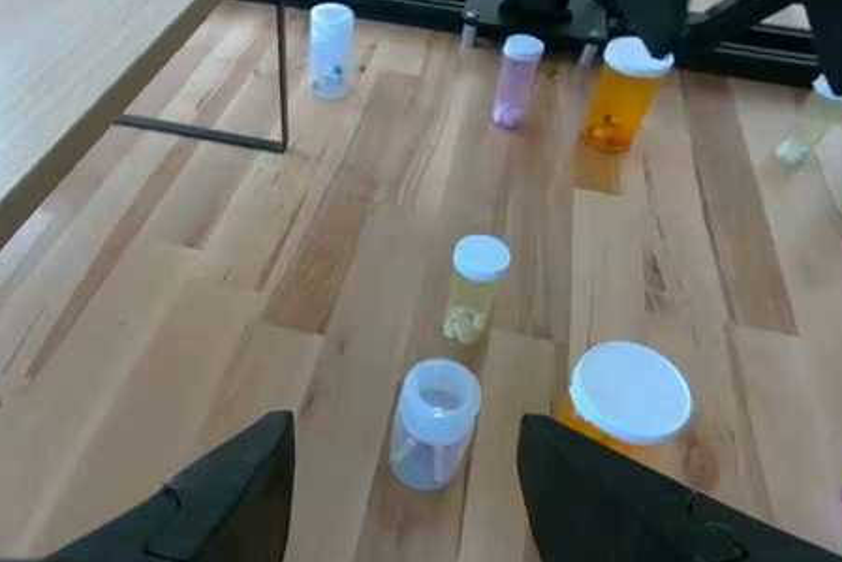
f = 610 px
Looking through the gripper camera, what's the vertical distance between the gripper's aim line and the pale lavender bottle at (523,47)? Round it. 10 cm up
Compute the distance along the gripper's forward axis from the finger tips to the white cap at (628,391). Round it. 12 cm
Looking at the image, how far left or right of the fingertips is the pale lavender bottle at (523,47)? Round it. 10 cm to the right
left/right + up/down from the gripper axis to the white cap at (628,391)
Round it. 9 cm to the right, then 5 cm down
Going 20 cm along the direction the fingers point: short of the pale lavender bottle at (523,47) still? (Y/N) Y
